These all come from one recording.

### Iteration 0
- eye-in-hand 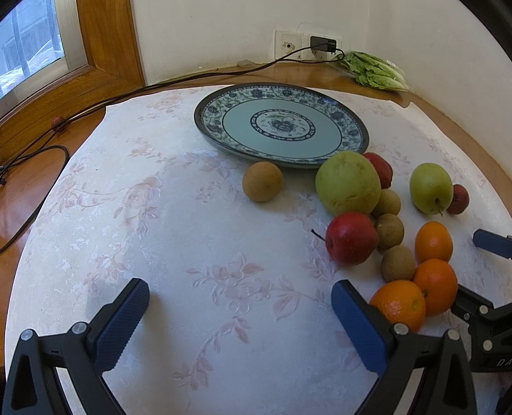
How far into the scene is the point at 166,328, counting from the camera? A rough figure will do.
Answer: 4 inches

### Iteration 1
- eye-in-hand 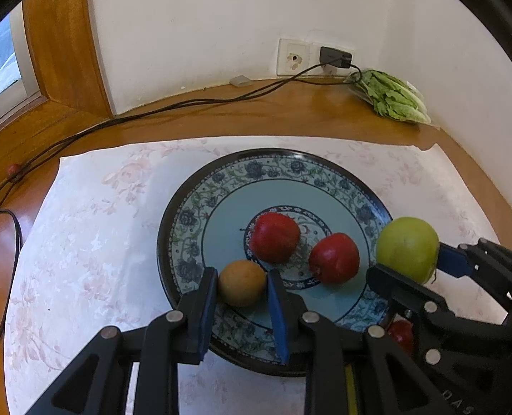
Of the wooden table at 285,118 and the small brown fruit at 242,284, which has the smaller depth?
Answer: the small brown fruit
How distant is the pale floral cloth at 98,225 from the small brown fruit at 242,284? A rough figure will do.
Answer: 5 inches
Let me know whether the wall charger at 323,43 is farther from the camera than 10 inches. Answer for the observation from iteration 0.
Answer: yes

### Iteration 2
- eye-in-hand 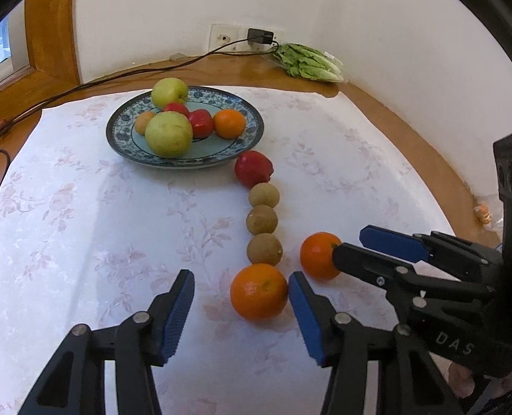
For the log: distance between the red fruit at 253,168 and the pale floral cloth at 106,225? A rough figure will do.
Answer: 5 inches
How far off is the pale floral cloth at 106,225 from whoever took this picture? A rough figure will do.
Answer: 6 inches

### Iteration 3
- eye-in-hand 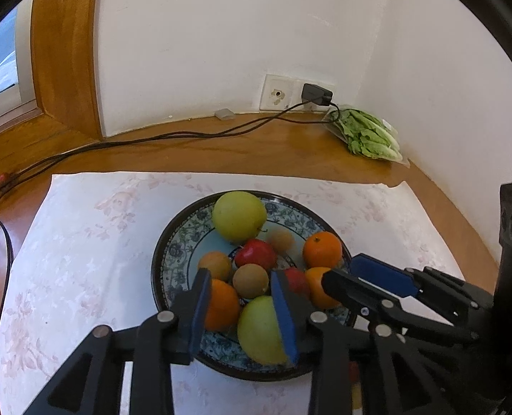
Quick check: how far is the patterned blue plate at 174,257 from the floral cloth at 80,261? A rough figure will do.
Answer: 4 inches
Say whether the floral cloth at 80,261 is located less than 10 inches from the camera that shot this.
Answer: yes
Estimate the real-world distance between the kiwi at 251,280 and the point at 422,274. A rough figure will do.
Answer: 5 inches

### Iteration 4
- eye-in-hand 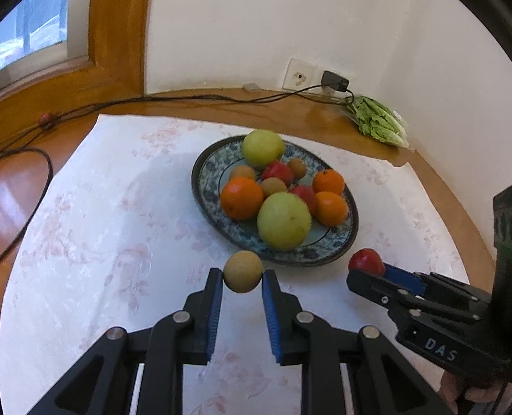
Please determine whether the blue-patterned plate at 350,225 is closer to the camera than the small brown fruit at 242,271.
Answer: no
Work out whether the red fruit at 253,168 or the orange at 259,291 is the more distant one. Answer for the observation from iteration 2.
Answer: the red fruit
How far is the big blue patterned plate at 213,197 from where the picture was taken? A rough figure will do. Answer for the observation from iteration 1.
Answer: 7 inches
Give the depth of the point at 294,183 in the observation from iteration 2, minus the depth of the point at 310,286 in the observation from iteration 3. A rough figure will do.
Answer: 2 inches
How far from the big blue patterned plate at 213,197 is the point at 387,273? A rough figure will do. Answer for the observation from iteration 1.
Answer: 5 inches
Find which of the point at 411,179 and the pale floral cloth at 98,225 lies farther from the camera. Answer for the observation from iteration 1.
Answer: the point at 411,179
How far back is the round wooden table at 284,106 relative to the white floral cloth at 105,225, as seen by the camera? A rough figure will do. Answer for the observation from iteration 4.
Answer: 11 inches
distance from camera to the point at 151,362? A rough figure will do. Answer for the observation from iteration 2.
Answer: 2 inches
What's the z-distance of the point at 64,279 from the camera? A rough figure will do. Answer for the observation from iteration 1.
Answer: 4 inches
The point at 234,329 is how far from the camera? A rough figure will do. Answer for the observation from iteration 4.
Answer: 5 inches
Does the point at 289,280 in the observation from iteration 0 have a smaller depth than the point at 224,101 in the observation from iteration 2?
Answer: yes
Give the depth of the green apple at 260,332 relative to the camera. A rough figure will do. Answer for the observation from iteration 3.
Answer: 4 inches
